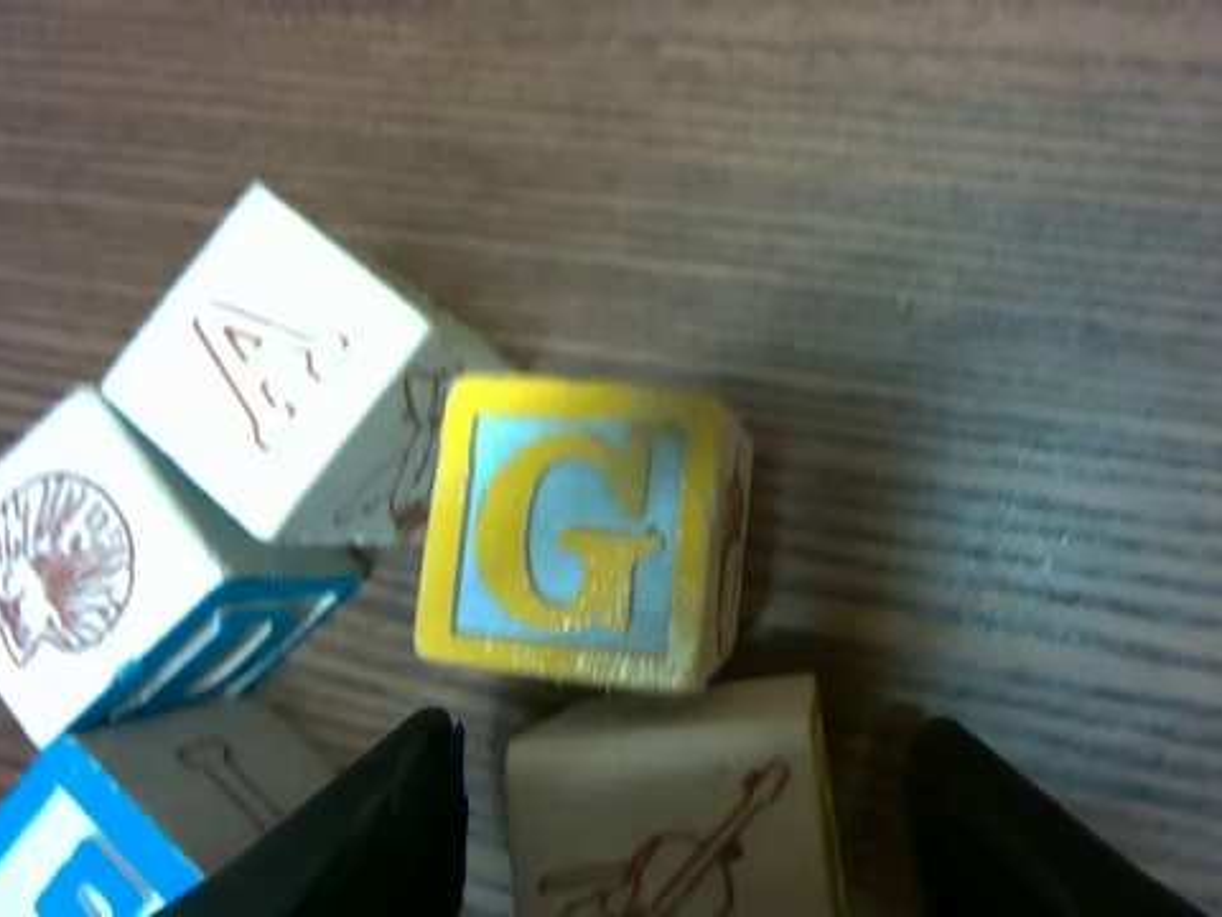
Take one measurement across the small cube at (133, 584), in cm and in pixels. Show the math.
True span ≈ 4.1 cm
Endpoints: (9, 451), (235, 694)
Span in pixels = √((235 - 9)² + (694 - 451)²) = 332 px
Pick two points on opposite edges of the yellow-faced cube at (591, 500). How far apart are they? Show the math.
True span ≈ 3.0 cm
Endpoints: (569, 681), (606, 383)
Span in pixels = √((606 - 569)² + (681 - 383)²) = 300 px
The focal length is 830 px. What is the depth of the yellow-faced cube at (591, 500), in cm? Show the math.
Distance = focal length × true span / span in pixels = 830 × 3.0 / 300 = 8.3 cm
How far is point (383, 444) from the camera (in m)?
0.097
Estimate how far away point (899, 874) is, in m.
0.103
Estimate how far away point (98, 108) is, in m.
0.138
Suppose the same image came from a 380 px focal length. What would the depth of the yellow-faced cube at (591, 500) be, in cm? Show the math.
Distance = focal length × true span / span in pixels = 380 × 3.0 / 300 = 3.8 cm
